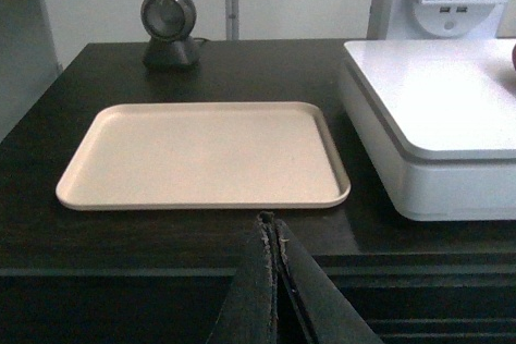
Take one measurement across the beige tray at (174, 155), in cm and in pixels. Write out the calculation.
Real span: about 30.4 cm
Edge pixels: (73, 157), (337, 154)
Span in pixels = sqrt((337 - 73)^2 + (157 - 154)^2) = 264 px
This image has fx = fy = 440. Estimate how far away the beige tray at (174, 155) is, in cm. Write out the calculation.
Distance = focal length * real span / span in pixels = 440 * 30.4 / 264 = 50.7 cm
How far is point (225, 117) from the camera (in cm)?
60.0
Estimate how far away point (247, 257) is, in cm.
8.6
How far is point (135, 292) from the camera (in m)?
0.396
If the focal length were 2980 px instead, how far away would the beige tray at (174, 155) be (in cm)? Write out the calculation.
Distance = focal length * real span / span in pixels = 2980 * 30.4 / 264 = 343.2 cm
